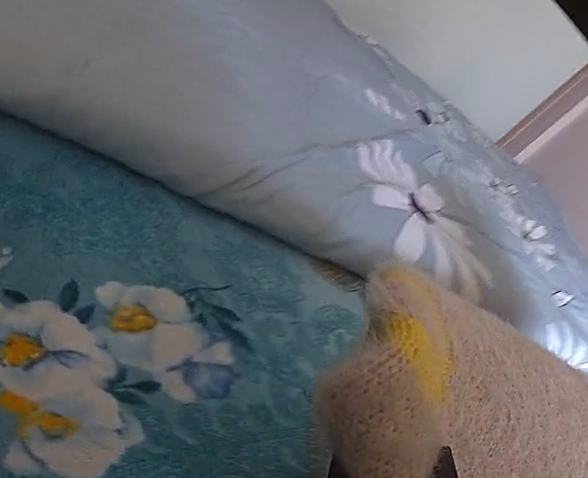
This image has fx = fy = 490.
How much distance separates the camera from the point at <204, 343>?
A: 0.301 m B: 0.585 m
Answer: A: 0.301 m
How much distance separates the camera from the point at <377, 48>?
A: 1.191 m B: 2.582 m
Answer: A: 1.191 m
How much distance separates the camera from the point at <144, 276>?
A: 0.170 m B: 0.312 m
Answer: B: 0.312 m
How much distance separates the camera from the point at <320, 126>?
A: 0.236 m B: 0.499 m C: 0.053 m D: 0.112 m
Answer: B: 0.499 m
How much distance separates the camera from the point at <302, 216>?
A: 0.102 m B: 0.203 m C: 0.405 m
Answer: C: 0.405 m
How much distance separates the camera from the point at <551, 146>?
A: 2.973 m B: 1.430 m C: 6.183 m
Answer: A: 2.973 m
